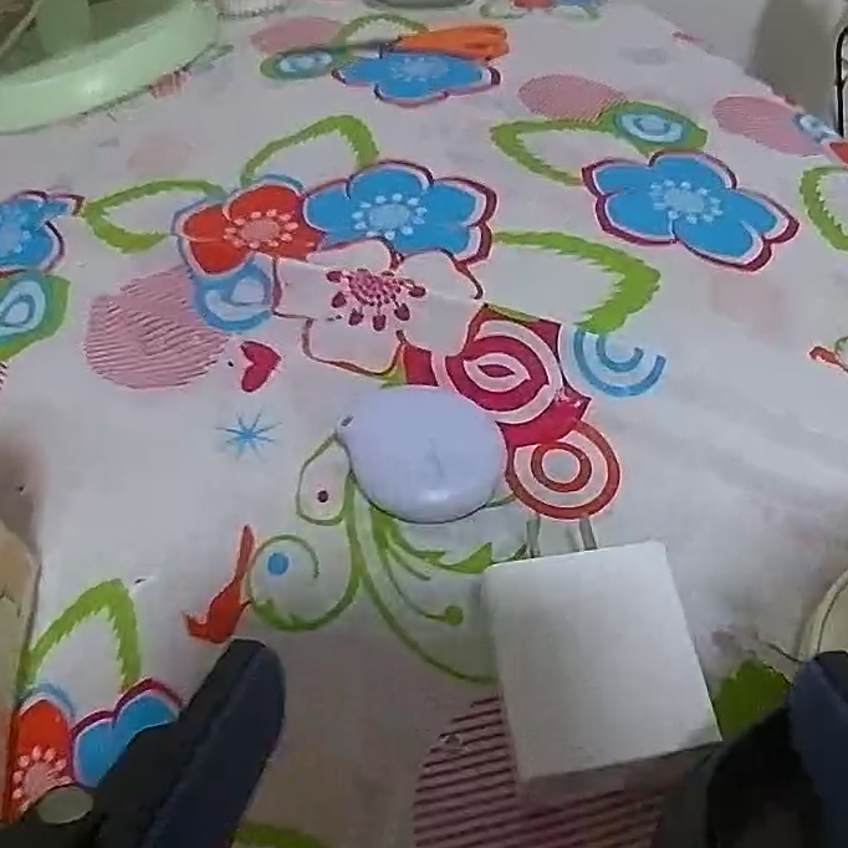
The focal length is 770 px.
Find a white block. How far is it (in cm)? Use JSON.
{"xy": [589, 634], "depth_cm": 14.4}
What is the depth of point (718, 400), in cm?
21.7
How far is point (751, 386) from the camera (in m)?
0.222
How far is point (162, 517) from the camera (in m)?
0.181
